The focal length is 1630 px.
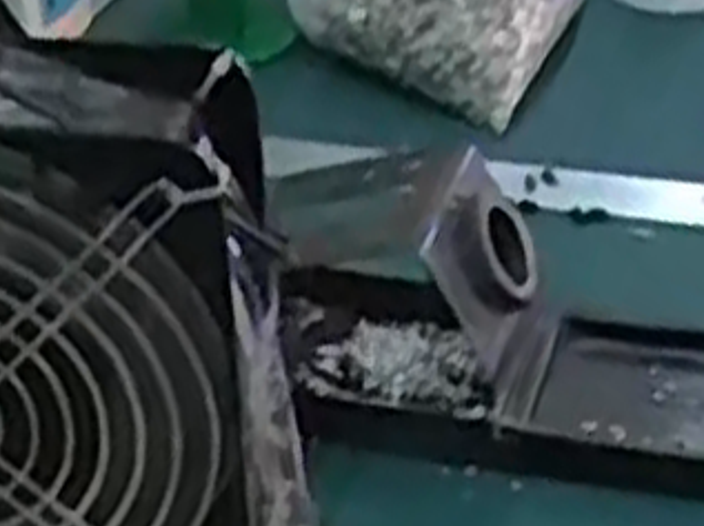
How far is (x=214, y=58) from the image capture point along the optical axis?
0.392 meters

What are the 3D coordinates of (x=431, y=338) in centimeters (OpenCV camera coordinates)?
(2.6, 2.4, 52.5)

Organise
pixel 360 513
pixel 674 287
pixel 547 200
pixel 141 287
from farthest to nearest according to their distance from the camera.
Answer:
1. pixel 547 200
2. pixel 674 287
3. pixel 360 513
4. pixel 141 287

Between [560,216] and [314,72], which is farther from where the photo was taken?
[314,72]

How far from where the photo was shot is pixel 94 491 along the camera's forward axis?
40.1cm

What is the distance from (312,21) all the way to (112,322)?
1.205 ft

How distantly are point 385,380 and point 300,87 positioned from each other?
0.245 metres

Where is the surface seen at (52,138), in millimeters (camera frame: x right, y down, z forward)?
(-66, -27, 359)

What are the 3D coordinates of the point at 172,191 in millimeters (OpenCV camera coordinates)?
(-39, -16, 357)

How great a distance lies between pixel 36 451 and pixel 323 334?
161 mm

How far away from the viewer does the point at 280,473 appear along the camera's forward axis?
41.5 cm

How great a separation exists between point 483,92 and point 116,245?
1.066ft

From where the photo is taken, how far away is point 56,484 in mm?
400

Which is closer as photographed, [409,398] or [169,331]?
[169,331]

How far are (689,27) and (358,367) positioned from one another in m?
0.347

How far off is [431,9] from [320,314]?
0.560ft

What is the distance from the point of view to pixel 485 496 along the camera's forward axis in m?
0.477

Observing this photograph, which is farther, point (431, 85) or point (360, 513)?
point (431, 85)

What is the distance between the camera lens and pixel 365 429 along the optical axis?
1.627 feet

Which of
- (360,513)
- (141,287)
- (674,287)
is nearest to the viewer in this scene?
(141,287)

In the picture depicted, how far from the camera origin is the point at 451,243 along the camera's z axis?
1.549 feet

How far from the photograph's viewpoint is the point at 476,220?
0.476 m

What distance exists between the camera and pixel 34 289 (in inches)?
14.68
